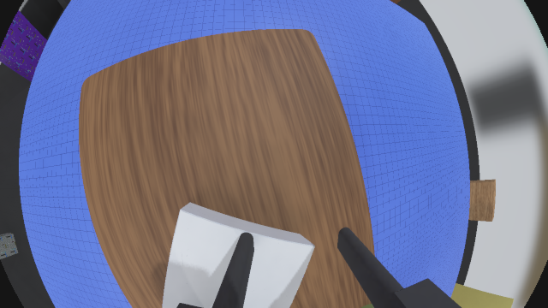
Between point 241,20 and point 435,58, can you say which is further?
point 435,58

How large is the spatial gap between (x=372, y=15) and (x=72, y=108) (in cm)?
51.8

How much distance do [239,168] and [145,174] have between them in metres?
0.093

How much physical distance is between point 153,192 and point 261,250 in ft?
0.363

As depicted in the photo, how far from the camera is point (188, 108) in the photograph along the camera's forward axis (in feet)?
0.523

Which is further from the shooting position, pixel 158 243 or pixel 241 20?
pixel 241 20

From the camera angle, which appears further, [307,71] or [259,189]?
[307,71]

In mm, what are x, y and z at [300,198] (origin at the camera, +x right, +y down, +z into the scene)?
(27, 44, 176)

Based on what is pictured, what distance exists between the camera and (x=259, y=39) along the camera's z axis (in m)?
0.186

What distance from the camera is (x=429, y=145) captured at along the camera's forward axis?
9.73 inches

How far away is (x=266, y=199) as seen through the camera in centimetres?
16.8

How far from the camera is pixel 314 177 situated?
18.2 cm

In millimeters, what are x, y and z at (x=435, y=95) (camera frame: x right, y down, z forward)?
(361, -131, 280)

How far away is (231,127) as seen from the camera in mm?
168

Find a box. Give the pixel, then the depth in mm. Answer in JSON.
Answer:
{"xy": [213, 251], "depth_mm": 117}

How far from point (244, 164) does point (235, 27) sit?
164mm

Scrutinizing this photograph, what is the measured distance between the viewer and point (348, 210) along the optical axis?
188 mm

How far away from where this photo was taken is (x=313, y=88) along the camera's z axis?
194 mm
